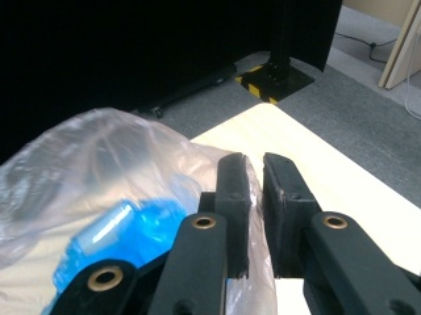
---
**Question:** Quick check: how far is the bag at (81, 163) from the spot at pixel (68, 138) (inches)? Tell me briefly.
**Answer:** My estimate is 0.7 in.

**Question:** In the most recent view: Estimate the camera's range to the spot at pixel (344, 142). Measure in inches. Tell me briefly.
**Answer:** It's 49.8 in away.

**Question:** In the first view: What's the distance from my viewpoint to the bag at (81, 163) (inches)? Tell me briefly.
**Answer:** Looks like 7.3 in.

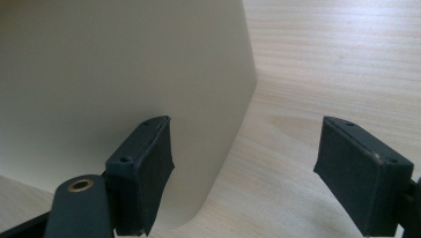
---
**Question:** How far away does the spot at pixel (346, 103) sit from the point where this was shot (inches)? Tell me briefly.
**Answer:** I'd estimate 6.2 in.

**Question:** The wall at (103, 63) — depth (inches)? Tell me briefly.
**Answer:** Depth: 2.7 in.

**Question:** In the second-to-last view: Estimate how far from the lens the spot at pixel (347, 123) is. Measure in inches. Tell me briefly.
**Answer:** It's 52.7 in away.

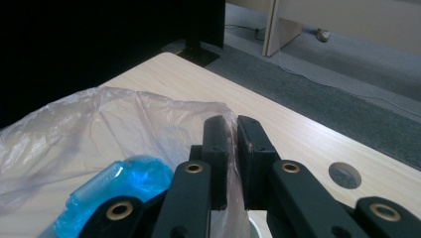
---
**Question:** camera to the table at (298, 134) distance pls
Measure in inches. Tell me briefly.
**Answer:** The camera is 16.2 in from the table at (298, 134).

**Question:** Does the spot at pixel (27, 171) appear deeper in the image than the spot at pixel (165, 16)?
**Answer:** No

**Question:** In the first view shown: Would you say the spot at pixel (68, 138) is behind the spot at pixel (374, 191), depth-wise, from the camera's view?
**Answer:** No

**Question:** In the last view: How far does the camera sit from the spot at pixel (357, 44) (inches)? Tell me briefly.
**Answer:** Maybe 71.3 in.

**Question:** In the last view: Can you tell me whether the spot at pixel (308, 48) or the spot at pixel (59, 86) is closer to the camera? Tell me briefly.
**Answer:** The spot at pixel (59, 86) is closer.

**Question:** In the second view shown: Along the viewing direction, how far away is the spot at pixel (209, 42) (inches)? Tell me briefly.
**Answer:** It's 4.0 in away.

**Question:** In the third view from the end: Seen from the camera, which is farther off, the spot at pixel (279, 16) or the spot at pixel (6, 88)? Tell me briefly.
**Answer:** The spot at pixel (279, 16) is farther.

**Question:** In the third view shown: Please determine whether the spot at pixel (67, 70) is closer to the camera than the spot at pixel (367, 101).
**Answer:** Yes

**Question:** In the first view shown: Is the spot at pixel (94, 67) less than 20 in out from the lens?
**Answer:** No

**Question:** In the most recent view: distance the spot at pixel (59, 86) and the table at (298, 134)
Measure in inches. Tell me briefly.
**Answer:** They're about 45.7 in apart.

